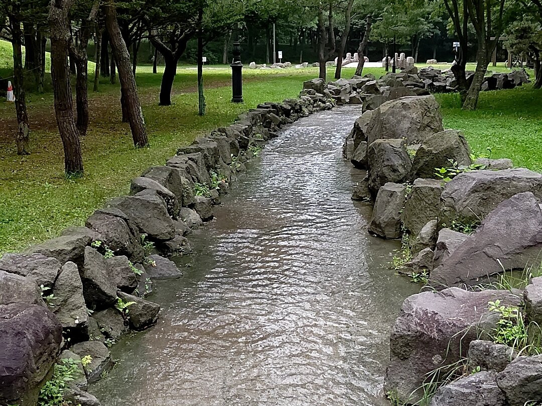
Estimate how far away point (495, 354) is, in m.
3.87
